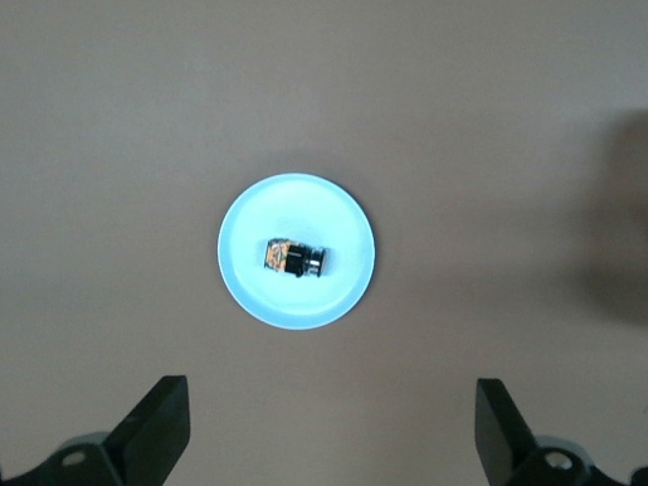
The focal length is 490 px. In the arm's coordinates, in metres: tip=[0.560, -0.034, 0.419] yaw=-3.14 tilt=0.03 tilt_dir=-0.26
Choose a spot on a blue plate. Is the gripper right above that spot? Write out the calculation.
Blue plate: at (303, 208)
Going straight down, the gripper lands at: (364, 244)
Gap right in the image ≈ -0.071 m
Gap up in the image ≈ 0.044 m
Image right, in the arm's axes = (cos(yaw), sin(yaw)) = (cos(-3.14), sin(-3.14)) = (-1.000, -0.002)
Image up, in the arm's axes = (-sin(yaw), cos(yaw)) = (0.002, -1.000)
Move = gap right * image right + gap up * image up = -0.071 * (-1.000, -0.002) + 0.044 * (0.002, -1.000) = (0.071, -0.044) m
Goal = tip + move = (0.560, -0.034) + (0.071, -0.044) = (0.631, -0.078) m
Length of the move = sqrt(0.071^2 + (-0.044)^2) = 0.084 m
Lined up (within 0.02 m)? 0.084 >= 0.02, so no
